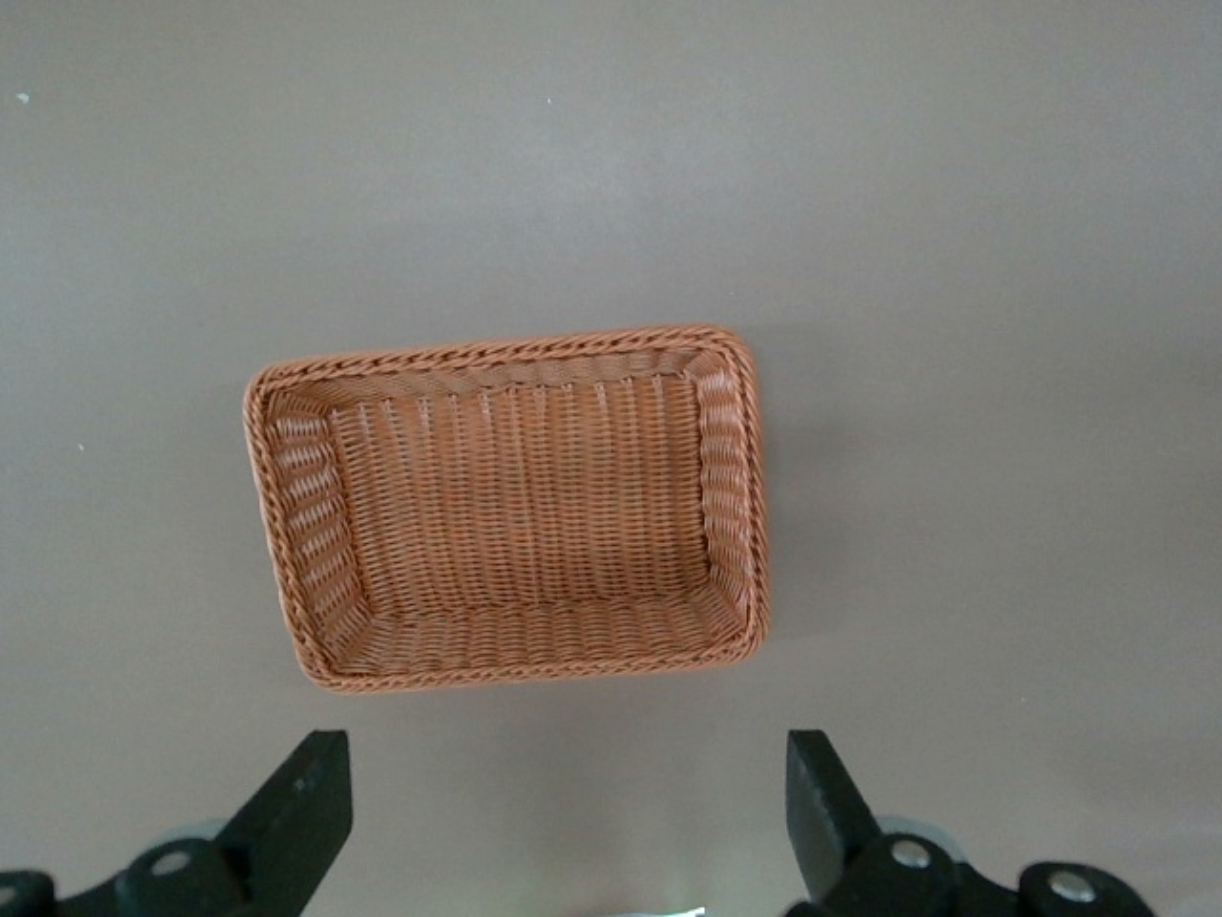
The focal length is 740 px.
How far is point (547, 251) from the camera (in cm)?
52.8
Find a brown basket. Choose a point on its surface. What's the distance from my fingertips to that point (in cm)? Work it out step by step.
Where the fingertips would meet: at (570, 746), depth ≈ 16.4 cm
Brown basket: at (493, 511), depth ≈ 56.5 cm
Forward = object depth - fingertip depth = 56.5 - 16.4 = 40.1 cm
Right of the fingertips ≈ -8.4 cm
Down from the fingertips ≈ -2.9 cm
Distance = √(forward² + right² + down²) = √(40.1² + (-8.4)² + (-2.9)²) = 41.1 cm
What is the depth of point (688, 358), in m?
0.514
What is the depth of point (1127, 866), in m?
0.642
